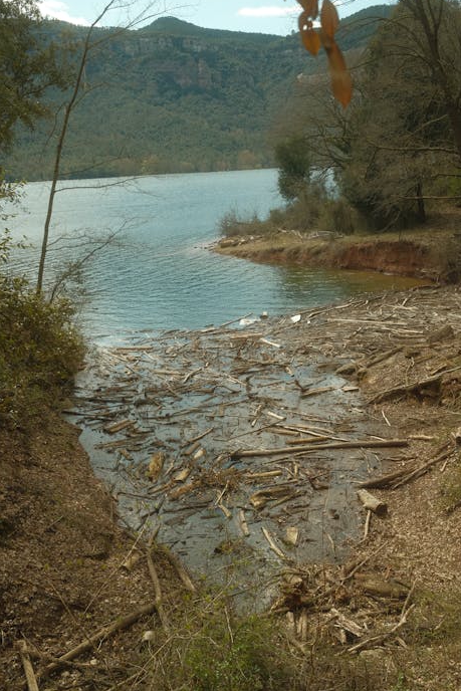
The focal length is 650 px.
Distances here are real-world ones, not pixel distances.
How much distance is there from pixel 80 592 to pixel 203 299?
58.2 ft

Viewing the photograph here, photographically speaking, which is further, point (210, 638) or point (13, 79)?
point (13, 79)

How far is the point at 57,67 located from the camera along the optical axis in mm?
17366

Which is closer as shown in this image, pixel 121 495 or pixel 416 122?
pixel 121 495

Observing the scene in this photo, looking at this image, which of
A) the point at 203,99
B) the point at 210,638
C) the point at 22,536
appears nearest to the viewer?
the point at 210,638

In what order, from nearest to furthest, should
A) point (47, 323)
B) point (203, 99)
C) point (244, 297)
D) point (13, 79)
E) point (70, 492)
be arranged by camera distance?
point (70, 492), point (47, 323), point (13, 79), point (244, 297), point (203, 99)

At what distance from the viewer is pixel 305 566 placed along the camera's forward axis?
6.06m

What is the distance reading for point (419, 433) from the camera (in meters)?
8.97

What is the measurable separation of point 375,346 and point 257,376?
2.64 metres

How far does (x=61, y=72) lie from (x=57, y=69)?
0.13m

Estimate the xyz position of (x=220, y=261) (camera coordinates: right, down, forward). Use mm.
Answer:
(-496, -4148, 31992)

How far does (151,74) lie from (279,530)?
162ft

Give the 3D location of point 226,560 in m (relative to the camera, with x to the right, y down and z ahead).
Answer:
(-0.04, 2.13, 6.38)

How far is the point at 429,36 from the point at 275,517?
10197 millimetres

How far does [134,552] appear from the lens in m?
6.31

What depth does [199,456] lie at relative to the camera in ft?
29.9

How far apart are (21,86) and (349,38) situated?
28.5 feet

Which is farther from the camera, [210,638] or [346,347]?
[346,347]

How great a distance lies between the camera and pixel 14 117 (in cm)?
1498

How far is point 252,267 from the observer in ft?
97.9

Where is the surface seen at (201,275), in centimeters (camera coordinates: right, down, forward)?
(-126, -303, 2804)

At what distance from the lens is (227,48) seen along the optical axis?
7762 cm

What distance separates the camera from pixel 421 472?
7.68 metres
